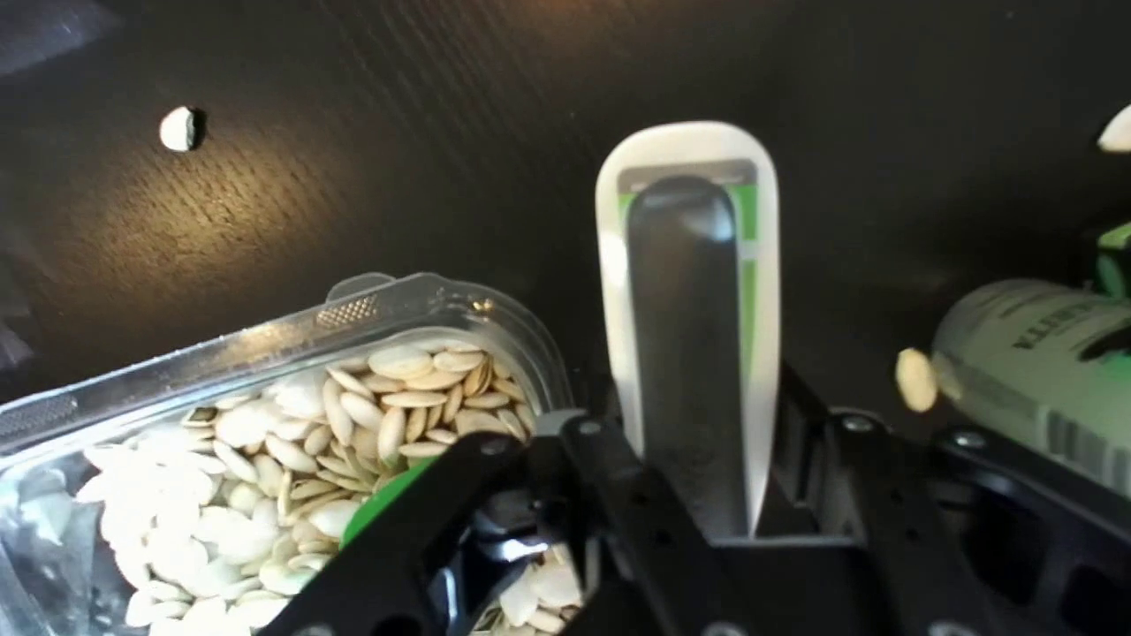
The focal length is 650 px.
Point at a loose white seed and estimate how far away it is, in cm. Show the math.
Position in the image: (179, 130)
Edges: (178, 107), (178, 151)
Apparent span = 151 - 107 = 44 px
Physical span ≈ 1.4 cm
Depth = focal length * physical span / apparent span = 650 * 1.4 / 44 = 20.7 cm
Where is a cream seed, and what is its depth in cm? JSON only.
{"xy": [915, 381], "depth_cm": 21.8}
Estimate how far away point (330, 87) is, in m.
0.21
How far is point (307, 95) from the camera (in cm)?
21.1
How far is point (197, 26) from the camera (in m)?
0.21
